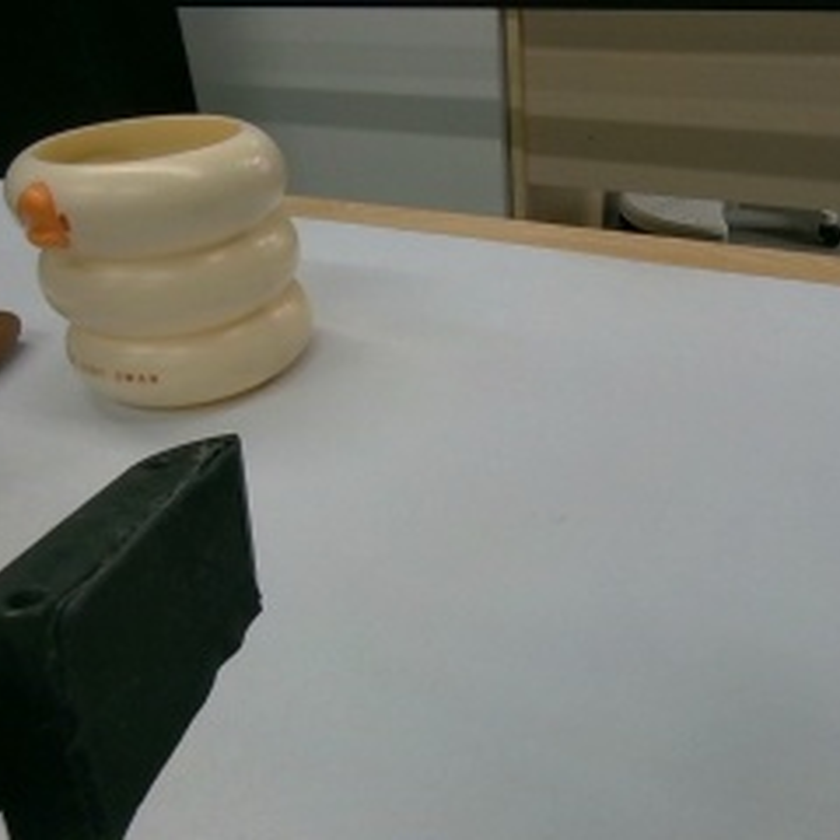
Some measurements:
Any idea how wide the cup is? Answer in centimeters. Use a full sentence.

For the cup, the width is 9.6 centimetres.

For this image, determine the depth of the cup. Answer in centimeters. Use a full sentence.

In this image, the depth of the cup is roughly 27.9 centimetres.

